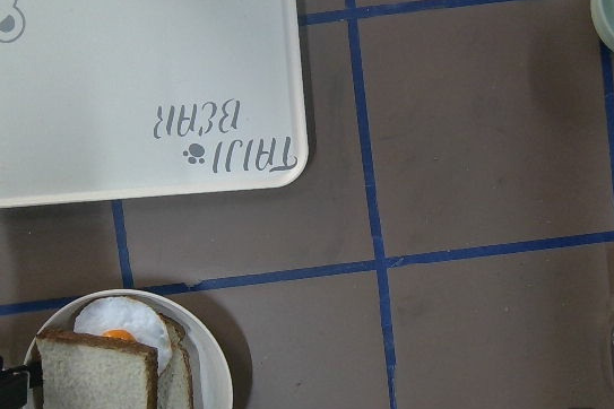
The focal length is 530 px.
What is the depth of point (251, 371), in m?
0.52
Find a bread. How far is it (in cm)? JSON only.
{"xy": [98, 380], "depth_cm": 47.5}
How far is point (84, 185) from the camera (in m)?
0.50
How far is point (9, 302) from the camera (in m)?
0.51
